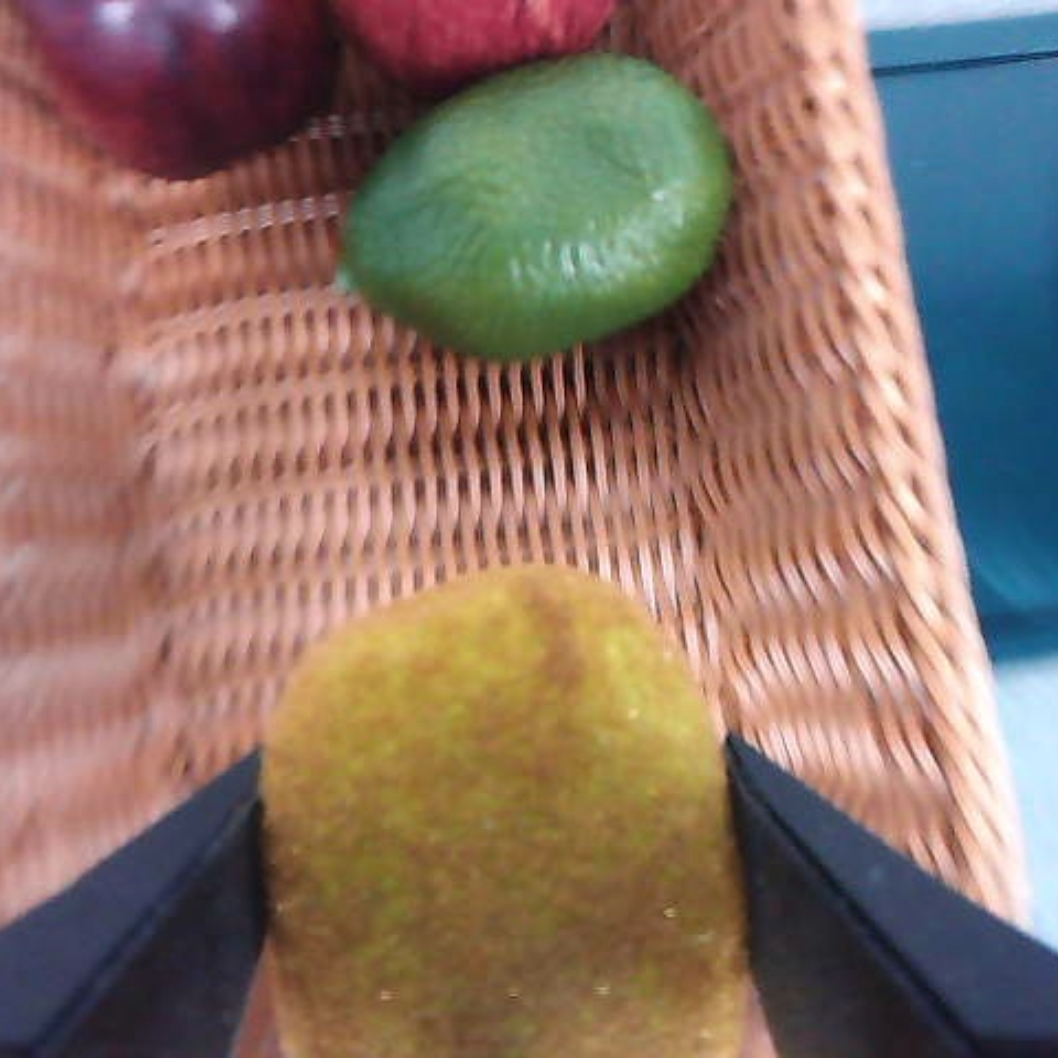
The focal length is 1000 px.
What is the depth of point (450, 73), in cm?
21.0
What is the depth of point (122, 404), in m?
0.235
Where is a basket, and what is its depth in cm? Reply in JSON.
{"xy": [162, 457], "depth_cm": 23.7}
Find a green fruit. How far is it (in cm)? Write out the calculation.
Pixel: (547, 210)
Edges: (357, 290), (718, 132)
Size in the image = √((718 − 357)² + (290 − 132)²) = 394 px
Actual size ≈ 8.1 cm
Depth = focal length × actual size / size in the image = 1000 × 8.1 / 394 = 20.6 cm
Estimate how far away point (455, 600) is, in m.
0.110
